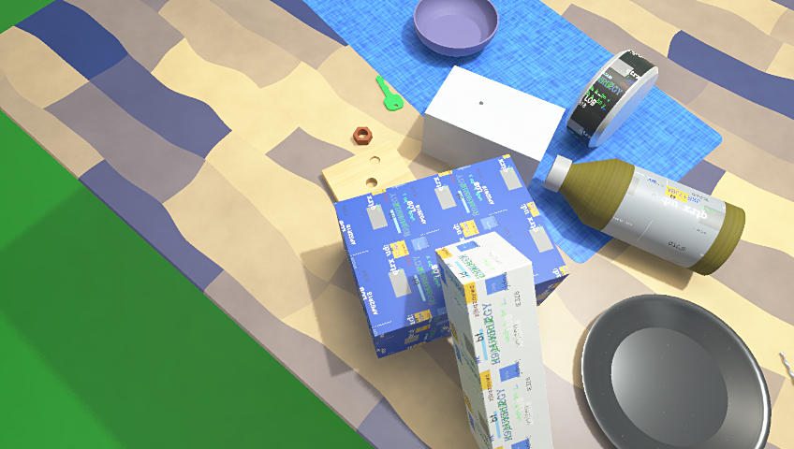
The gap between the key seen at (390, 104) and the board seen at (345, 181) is 0.042 meters.
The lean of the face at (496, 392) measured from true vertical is 43°.
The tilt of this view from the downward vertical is 26°.
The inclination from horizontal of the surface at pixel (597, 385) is 23°.
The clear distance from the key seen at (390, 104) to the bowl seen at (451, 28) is 0.055 meters.
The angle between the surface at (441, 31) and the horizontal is 0°.
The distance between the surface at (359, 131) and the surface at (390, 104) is 0.048 meters.
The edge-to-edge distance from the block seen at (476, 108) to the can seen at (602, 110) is 0.010 meters.
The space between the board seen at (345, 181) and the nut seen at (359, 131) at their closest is 0.011 meters.
